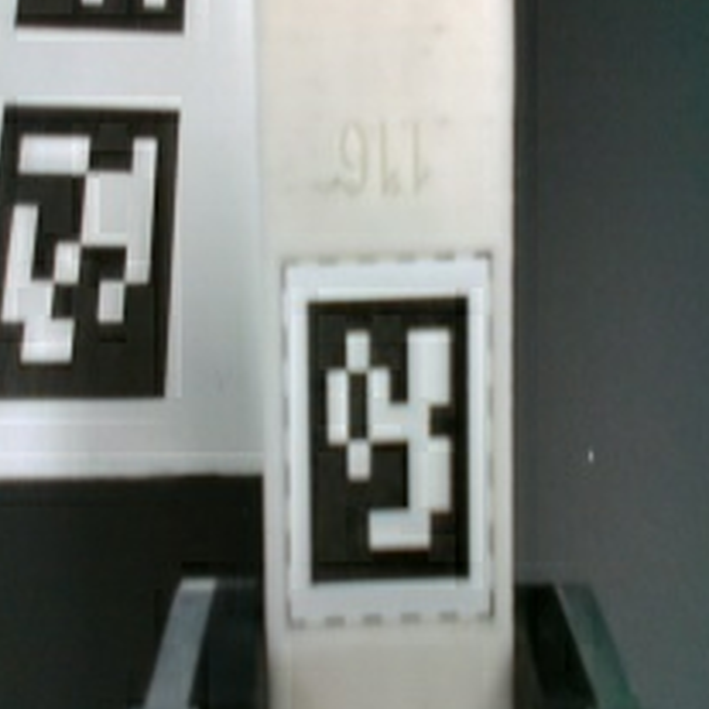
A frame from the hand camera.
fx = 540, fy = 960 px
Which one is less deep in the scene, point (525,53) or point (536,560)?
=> Point (536,560).
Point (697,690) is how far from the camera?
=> 0.136 meters.
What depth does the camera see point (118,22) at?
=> 0.159 meters.
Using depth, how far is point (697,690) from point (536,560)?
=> 0.043 meters.
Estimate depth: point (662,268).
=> 0.159 meters.
